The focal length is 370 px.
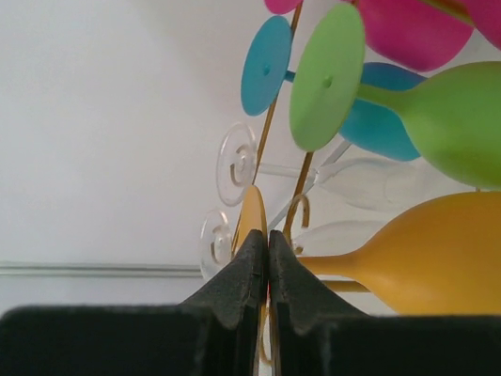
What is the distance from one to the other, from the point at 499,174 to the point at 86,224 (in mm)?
827

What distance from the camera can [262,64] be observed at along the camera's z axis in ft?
0.910

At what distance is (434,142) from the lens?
0.664 feet

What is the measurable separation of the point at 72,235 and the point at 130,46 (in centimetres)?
53.6

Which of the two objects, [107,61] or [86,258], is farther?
[86,258]

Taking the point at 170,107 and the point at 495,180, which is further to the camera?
the point at 170,107

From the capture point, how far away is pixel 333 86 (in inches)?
6.96

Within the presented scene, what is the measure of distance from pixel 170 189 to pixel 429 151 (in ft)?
2.070

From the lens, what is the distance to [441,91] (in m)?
0.198

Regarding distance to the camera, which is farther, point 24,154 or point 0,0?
point 24,154

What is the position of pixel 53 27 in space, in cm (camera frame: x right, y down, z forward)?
(-24.2, -19.7, 46.4)

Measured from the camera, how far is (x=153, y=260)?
40.88 inches

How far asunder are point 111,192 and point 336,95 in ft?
2.192

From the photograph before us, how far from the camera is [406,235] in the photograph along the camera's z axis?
174mm

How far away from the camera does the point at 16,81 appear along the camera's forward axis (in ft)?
1.698

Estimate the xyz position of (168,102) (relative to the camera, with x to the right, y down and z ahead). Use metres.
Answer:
(-0.128, -0.135, 0.586)

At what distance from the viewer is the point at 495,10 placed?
0.645 feet
